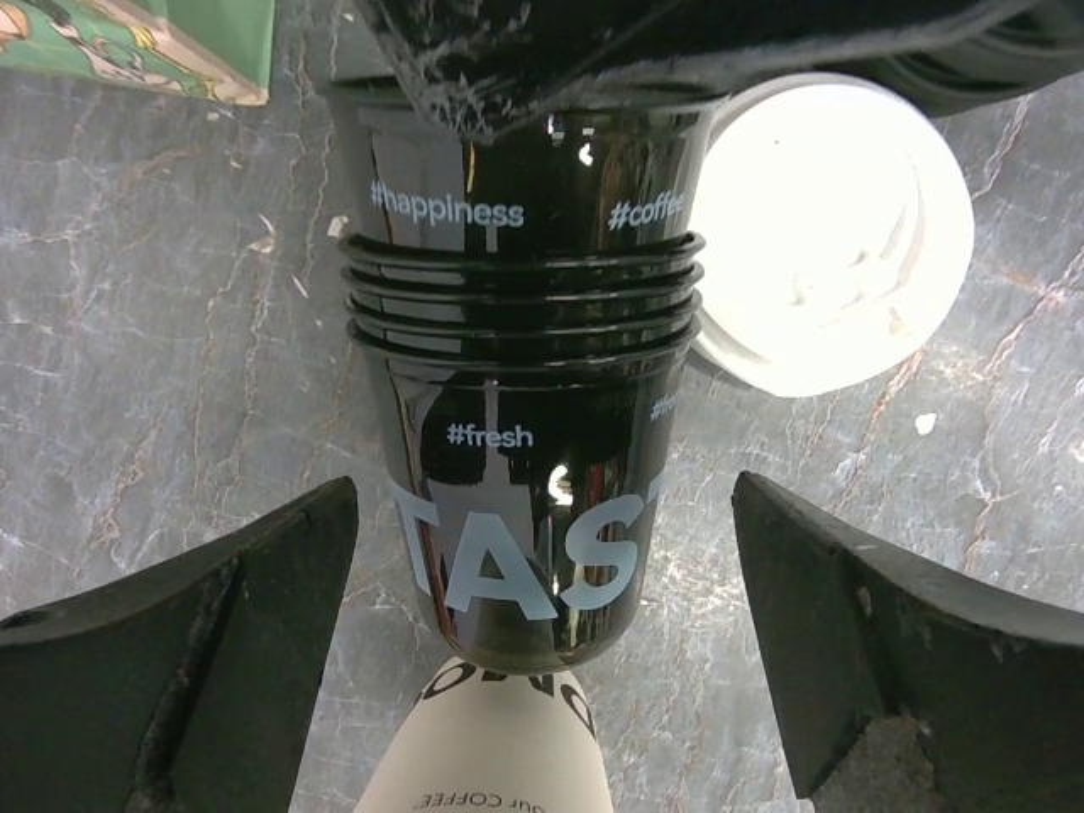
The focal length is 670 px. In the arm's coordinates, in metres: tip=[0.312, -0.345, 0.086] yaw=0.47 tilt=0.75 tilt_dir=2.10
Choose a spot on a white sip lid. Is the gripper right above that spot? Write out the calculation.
White sip lid: at (834, 215)
Going straight down, the gripper lands at: (544, 491)
Gap right in the picture ≈ 0.077 m
Gap up in the picture ≈ 0.066 m
Picture right, in the arm's axes = (cos(yaw), sin(yaw)) = (cos(0.47), sin(0.47)) = (0.892, 0.453)
Picture up, in the arm's axes = (-sin(yaw), cos(yaw)) = (-0.453, 0.892)
Move = gap right × picture right + gap up × picture up = 0.077 × (0.892, 0.453) + 0.066 × (-0.453, 0.892) = (0.039, 0.094) m
Target = tip + move = (0.312, -0.345) + (0.039, 0.094) = (0.351, -0.251) m
Length of the move = √(0.039² + 0.094²) = 0.102 m
Lined up (within 0.02 m)? 0.102 ≥ 0.02, so no
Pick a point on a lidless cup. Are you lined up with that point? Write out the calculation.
Lidless cup: at (593, 178)
Going straight down, the gripper lands at: (544, 491)
Gap right in the picture ≈ 0.011 m
Gap up in the picture ≈ 0.063 m
Picture right, in the arm's axes = (cos(yaw), sin(yaw)) = (cos(0.47), sin(0.47)) = (0.892, 0.453)
Picture up, in the arm's axes = (-sin(yaw), cos(yaw)) = (-0.453, 0.892)
Move = gap right × picture right + gap up × picture up = 0.011 × (0.892, 0.453) + 0.063 × (-0.453, 0.892) = (-0.019, 0.061) m
Target = tip + move = (0.312, -0.345) + (-0.019, 0.061) = (0.293, -0.284) m
Length of the move = √((-0.019)² + 0.061²) = 0.064 m
Lined up (within 0.02 m)? 0.064 ≥ 0.02, so no
